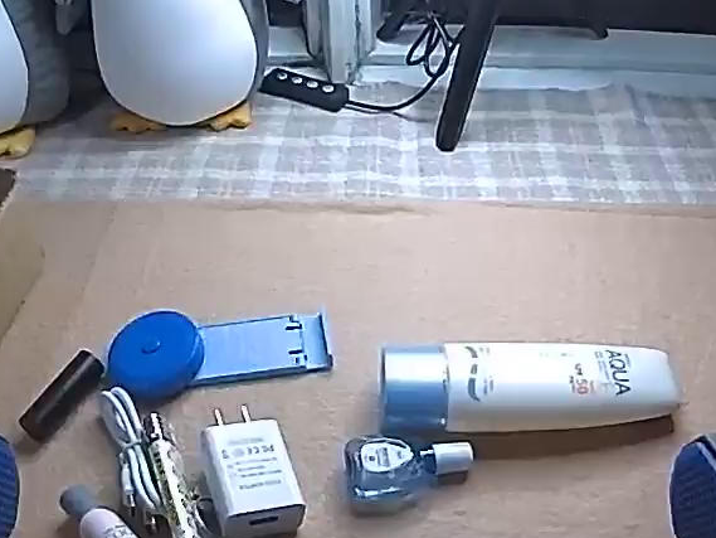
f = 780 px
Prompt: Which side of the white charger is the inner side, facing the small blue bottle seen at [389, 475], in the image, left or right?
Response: Right.

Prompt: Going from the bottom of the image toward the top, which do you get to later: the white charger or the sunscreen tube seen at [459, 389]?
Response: The sunscreen tube.

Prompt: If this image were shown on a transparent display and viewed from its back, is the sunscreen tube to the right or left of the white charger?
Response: Left.

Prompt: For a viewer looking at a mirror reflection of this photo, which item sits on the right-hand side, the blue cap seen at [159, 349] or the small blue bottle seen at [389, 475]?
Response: The blue cap.

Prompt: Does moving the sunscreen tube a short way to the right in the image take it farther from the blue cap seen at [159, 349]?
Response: Yes.

